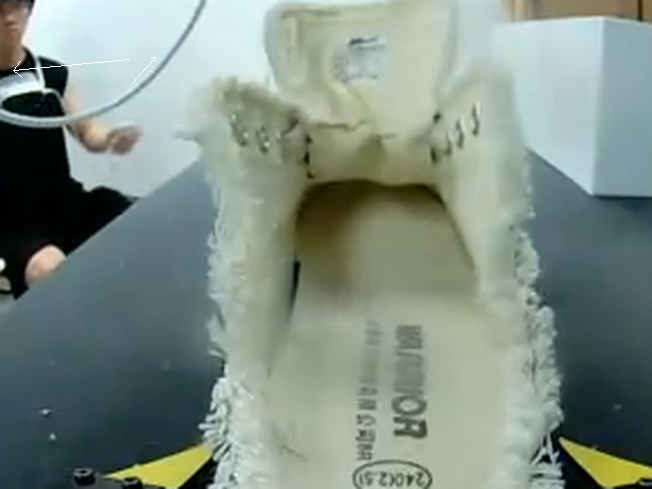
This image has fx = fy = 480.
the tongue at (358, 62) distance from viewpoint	7.3 inches
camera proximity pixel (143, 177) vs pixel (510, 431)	Pixel (510, 431)
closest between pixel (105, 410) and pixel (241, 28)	Pixel (105, 410)
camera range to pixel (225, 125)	5.0 inches
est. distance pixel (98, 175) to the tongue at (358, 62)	70.8 inches
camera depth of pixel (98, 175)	67.8 inches
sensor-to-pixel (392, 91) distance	7.2 inches
